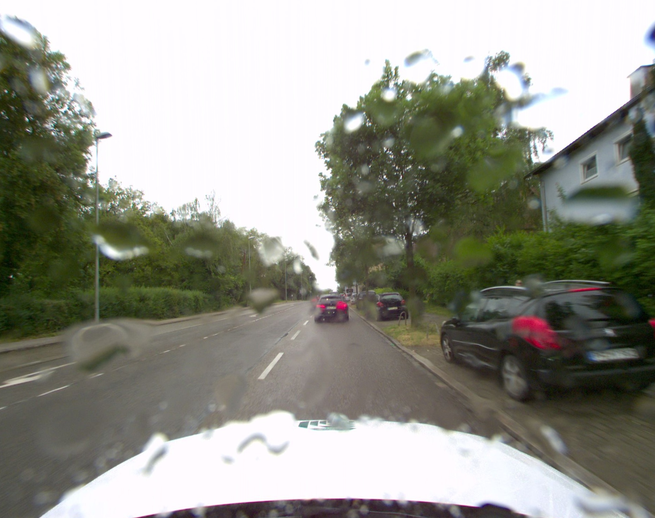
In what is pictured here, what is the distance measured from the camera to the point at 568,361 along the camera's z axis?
4016 mm

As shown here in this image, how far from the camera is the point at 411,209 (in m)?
11.1

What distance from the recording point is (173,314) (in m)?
28.1

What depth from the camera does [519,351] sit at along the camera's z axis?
4185 mm

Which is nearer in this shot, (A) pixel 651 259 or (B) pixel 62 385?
(B) pixel 62 385

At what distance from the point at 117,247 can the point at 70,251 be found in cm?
2365

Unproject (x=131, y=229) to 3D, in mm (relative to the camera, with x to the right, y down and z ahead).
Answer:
(-23511, -3356, 41261)

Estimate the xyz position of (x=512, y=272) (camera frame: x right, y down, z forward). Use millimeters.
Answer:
(7322, 563, 13727)

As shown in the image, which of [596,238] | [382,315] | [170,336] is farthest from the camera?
[382,315]

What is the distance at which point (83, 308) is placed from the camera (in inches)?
729

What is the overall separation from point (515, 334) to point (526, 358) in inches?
12.2

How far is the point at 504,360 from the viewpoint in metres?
4.76

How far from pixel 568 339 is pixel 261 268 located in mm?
77307

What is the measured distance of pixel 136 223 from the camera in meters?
41.4

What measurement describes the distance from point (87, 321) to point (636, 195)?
23.7 m

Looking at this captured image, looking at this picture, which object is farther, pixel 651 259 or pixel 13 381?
pixel 651 259

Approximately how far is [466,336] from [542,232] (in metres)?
7.67

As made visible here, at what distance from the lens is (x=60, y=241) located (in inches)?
722

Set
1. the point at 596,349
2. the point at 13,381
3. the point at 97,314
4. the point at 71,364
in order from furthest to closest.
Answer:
the point at 97,314 > the point at 71,364 > the point at 13,381 > the point at 596,349

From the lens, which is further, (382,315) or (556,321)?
(382,315)

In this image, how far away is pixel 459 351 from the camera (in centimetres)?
664

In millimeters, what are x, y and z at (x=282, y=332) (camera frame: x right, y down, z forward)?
(-1876, 3027, 13973)

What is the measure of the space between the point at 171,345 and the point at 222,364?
458 cm
